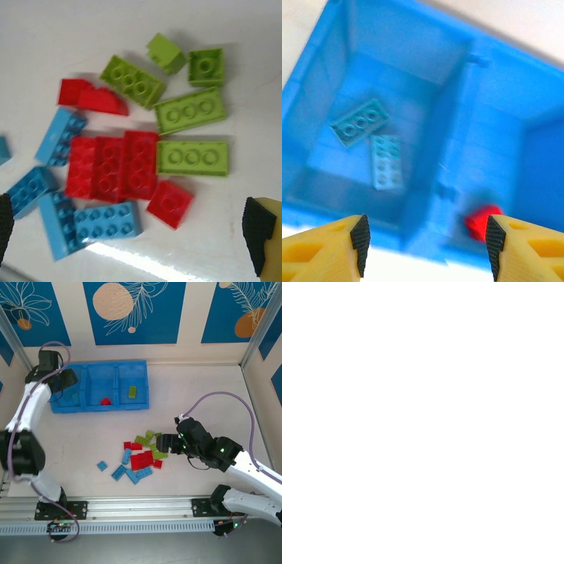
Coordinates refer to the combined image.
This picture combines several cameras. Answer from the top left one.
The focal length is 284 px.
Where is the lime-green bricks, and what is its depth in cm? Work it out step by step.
Pixel: (192, 157)
Edge pixels: (158, 158), (229, 158)
Apparent span = 229 - 158 = 71 px
Actual span ≈ 6.5 cm
Depth = focal length · actual span / apparent span = 284 · 6.5 / 71 = 26.0 cm
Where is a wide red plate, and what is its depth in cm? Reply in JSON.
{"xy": [111, 166], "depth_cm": 28.2}
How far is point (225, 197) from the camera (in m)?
0.253
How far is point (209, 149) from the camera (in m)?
0.258
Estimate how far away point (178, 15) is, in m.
0.305
